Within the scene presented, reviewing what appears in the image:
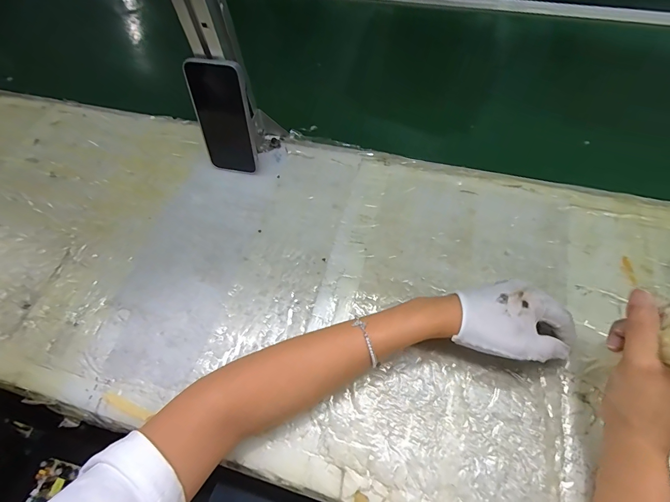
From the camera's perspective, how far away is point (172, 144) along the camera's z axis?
0.543 meters

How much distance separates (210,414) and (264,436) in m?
0.081

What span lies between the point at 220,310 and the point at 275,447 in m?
0.162

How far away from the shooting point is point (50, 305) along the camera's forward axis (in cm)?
44.2

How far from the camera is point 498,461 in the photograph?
336mm

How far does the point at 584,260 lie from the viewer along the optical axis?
42.3 centimetres

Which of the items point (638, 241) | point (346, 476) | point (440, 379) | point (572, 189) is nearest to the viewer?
point (346, 476)

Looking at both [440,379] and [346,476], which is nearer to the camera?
[346,476]

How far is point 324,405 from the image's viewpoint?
36.9 cm

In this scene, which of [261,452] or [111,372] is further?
[111,372]

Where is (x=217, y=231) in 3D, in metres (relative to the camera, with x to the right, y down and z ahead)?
(-0.161, -0.027, 0.490)

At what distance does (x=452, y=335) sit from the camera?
0.346 metres

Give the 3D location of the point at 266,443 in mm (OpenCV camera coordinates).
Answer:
(-68, 190, 354)

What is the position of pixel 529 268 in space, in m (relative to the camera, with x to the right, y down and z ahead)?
(0.229, 0.021, 0.423)

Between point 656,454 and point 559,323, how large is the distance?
11.3cm

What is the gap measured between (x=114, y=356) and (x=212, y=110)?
325 mm

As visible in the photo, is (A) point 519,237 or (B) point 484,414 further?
(A) point 519,237

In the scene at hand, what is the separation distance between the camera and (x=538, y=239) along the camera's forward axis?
0.442 metres

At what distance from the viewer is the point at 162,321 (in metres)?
0.421

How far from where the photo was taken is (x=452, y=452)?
13.46 inches

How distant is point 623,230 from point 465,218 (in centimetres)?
18.5

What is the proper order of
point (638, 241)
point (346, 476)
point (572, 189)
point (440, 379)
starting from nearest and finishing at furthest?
point (346, 476), point (440, 379), point (638, 241), point (572, 189)

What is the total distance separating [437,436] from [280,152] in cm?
41.3
